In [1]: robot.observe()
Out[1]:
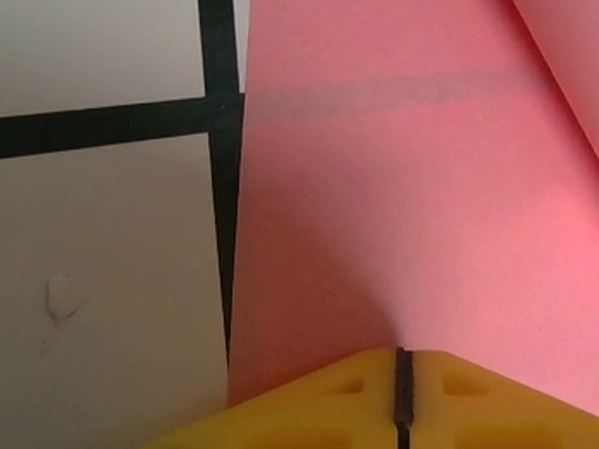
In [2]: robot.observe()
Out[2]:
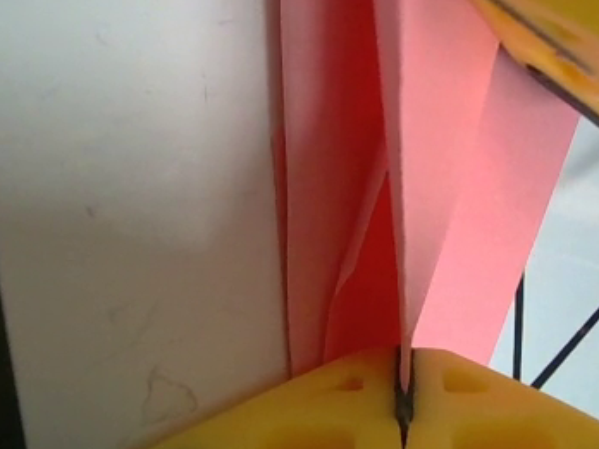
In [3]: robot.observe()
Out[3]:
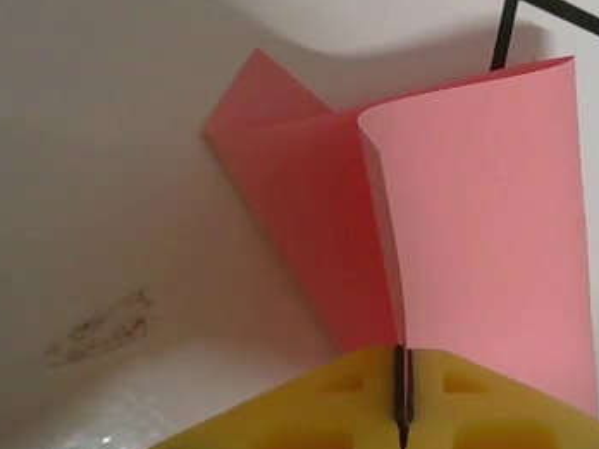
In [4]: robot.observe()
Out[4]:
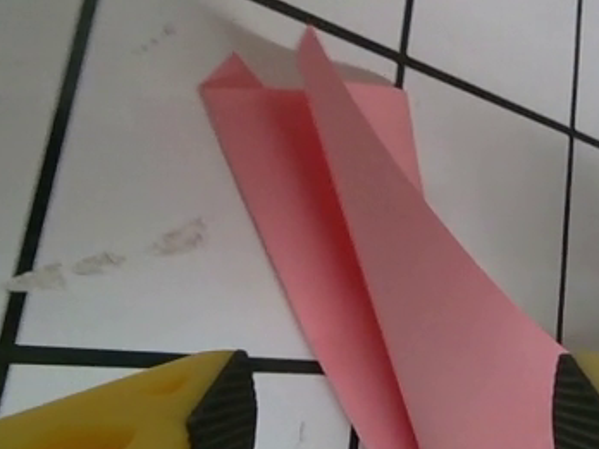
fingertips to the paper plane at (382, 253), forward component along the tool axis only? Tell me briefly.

Estimated 8.6 centimeters.

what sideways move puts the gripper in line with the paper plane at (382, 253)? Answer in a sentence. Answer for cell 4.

I'd say 0.5 centimeters to the left.

